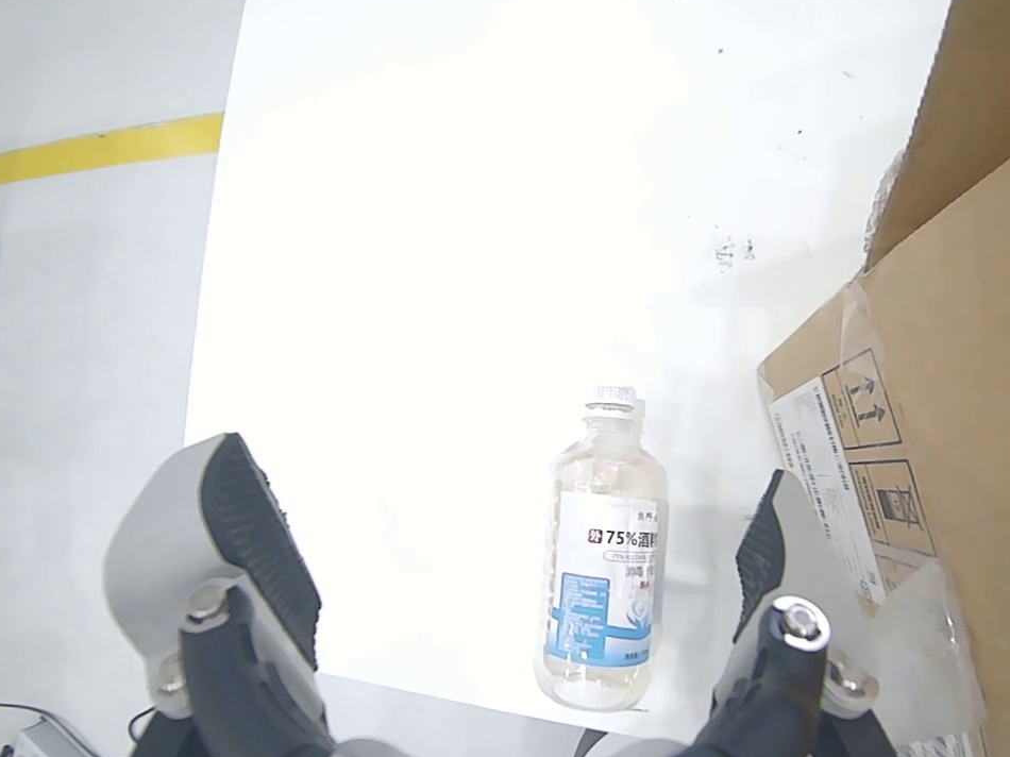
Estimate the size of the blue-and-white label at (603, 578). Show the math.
Physical size: about 8.9 cm
Edges: (596, 666), (611, 496)
Apparent size = sqrt((611 - 596)^2 + (666 - 496)^2) = 171 px
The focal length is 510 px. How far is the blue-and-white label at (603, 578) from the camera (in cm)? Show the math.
Distance from the camera = focal length * physical size / apparent size = 510 * 8.9 / 171 = 26.5 cm
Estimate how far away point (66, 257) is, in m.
1.23
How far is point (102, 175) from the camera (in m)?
1.22
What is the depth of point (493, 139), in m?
0.36
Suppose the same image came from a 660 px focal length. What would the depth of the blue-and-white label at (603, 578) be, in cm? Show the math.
Distance from the camera = focal length * physical size / apparent size = 660 * 8.9 / 171 = 34.4 cm
